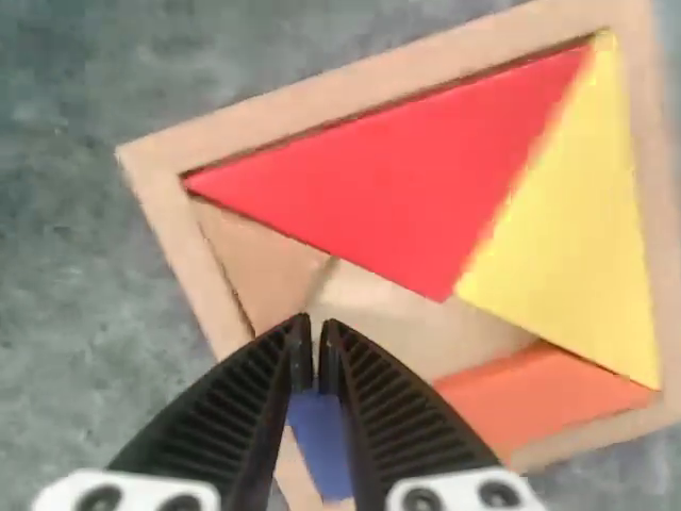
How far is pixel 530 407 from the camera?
137 millimetres

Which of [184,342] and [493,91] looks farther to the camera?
[184,342]

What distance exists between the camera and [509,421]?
13.8cm

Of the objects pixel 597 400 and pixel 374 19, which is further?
pixel 597 400

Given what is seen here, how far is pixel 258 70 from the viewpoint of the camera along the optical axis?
114mm

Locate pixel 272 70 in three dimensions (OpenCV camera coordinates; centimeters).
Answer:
(-1.5, -4.2, 11.5)

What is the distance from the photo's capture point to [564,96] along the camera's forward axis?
0.110 metres

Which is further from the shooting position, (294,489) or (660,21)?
(294,489)

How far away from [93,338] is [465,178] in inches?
4.23

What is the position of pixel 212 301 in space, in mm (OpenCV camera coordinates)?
(-31, 13, 123)

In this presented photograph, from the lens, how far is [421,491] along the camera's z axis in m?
0.074

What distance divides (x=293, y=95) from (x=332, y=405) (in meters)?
0.082

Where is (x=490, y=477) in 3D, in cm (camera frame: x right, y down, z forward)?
(2.4, 3.5, 7.6)

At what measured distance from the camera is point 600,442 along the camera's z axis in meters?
0.150

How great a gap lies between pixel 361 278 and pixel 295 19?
64mm

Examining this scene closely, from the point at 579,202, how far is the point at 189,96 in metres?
0.097

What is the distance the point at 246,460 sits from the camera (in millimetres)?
82

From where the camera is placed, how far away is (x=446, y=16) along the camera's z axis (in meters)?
0.113

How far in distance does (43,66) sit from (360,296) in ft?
0.308

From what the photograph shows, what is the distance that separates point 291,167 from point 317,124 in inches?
0.46

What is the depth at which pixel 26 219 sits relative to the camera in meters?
0.122
